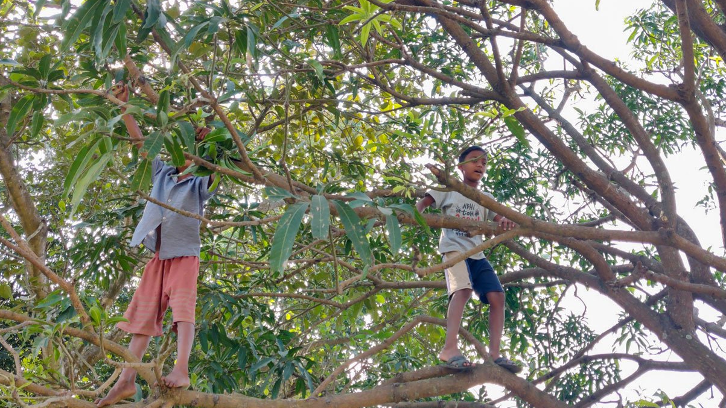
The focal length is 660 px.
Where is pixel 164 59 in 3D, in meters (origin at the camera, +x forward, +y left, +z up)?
(4.30, 1.29, 0.94)

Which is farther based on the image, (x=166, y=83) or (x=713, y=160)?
(x=713, y=160)

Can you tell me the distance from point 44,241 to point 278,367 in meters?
2.39

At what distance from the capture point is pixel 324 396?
10.9 ft

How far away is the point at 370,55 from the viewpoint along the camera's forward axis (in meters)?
4.28

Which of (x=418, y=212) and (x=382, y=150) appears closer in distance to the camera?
(x=418, y=212)

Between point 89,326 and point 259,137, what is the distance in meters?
2.85

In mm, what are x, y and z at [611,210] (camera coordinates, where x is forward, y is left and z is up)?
(4769, -1804, -48)

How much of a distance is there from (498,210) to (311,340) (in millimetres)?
2291

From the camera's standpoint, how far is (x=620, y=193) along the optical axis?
404 cm

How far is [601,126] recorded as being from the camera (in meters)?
5.21

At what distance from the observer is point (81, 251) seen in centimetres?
364

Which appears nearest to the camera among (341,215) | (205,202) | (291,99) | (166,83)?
(341,215)

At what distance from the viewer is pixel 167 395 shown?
2.53 meters

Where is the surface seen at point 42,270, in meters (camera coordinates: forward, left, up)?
(2.15, 1.04, -0.22)

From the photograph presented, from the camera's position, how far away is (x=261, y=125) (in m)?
4.62

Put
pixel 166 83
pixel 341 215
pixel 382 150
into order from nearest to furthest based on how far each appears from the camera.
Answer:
pixel 341 215
pixel 166 83
pixel 382 150

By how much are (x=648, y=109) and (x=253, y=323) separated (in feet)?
11.1

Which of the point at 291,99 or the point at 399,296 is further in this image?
the point at 399,296

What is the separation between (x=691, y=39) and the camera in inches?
137

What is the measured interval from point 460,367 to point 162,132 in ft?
6.98

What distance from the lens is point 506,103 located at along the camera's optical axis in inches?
157

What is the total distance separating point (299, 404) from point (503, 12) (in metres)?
3.69
